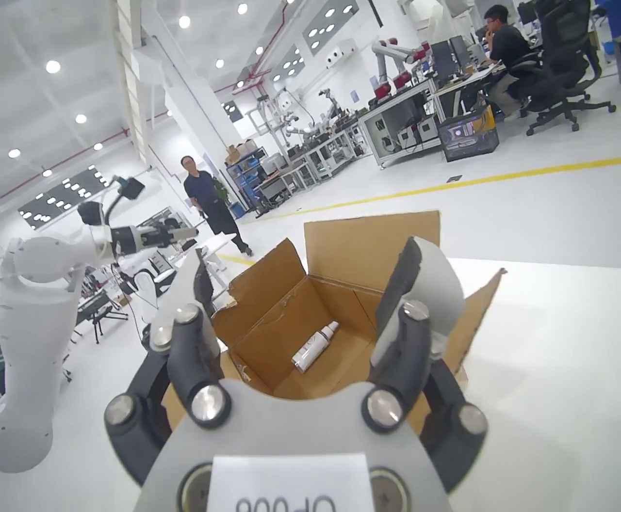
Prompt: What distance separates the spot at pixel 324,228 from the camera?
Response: 0.46m

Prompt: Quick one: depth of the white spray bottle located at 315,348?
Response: 0.51m

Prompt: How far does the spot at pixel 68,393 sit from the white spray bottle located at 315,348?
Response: 3.95m

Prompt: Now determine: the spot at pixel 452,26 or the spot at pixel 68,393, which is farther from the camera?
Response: the spot at pixel 452,26

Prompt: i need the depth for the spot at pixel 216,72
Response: 6.30m

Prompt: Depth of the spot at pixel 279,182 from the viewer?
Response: 5.53m

